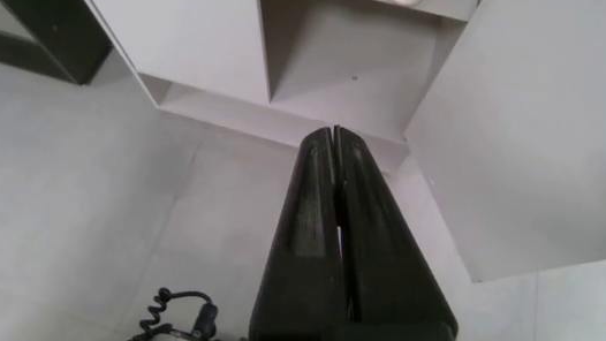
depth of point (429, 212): 89cm
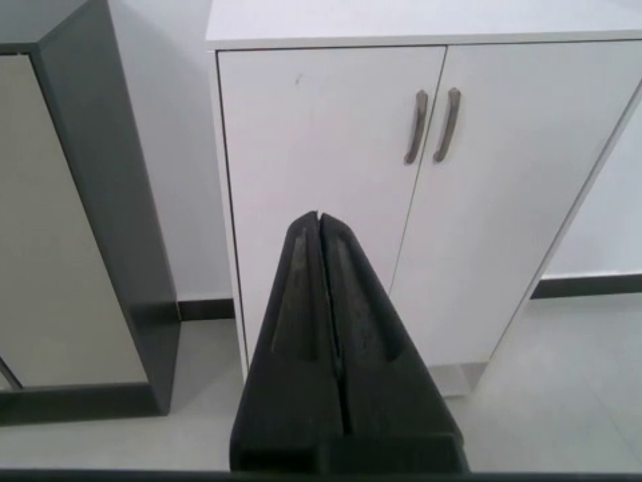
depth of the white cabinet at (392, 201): 59cm
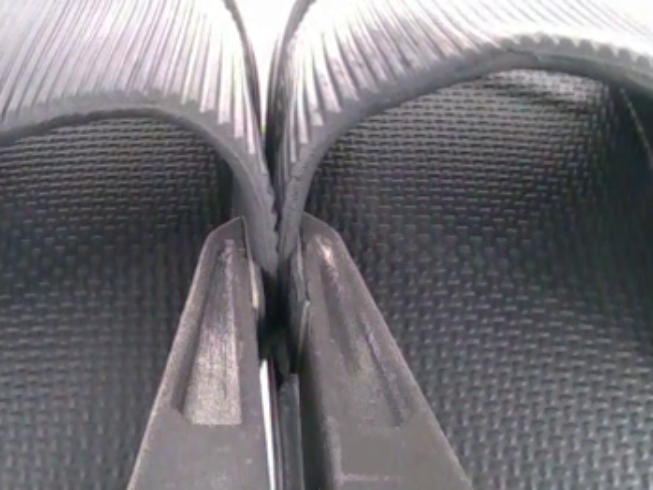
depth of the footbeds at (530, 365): 15cm
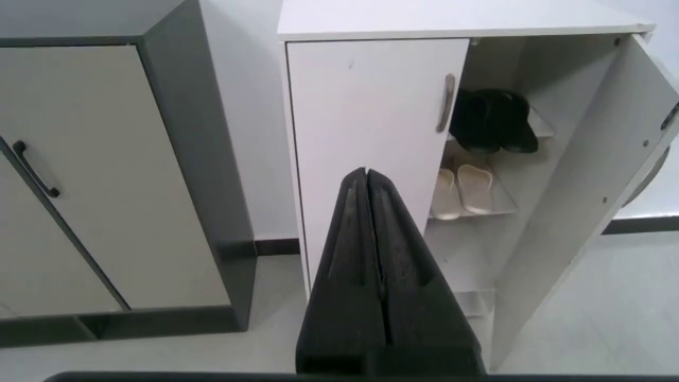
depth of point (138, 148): 51cm
